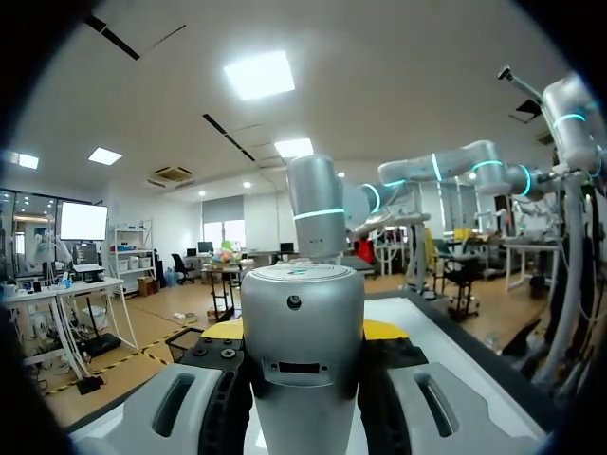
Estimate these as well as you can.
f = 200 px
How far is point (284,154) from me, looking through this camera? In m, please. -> roughly 3.46 metres
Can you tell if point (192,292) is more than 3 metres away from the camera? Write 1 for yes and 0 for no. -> 1
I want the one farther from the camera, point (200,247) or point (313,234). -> point (200,247)
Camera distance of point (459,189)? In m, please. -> roughly 3.75 metres
